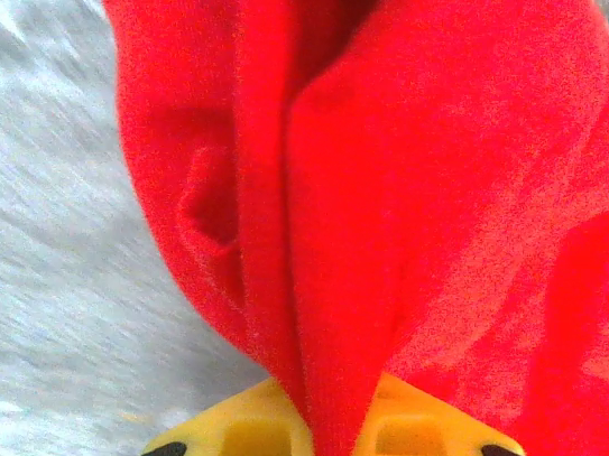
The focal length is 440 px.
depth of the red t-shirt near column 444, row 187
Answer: 147 mm
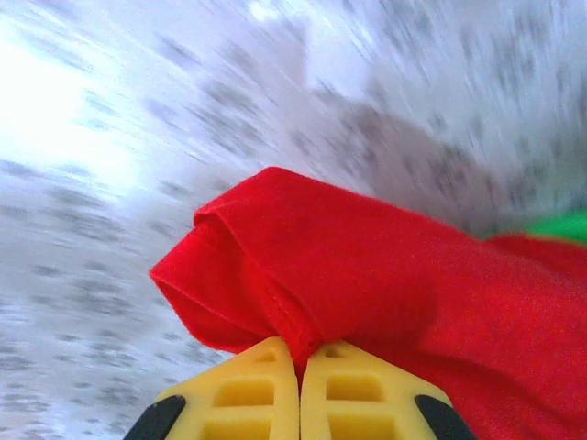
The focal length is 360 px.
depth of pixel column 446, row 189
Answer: 290 mm
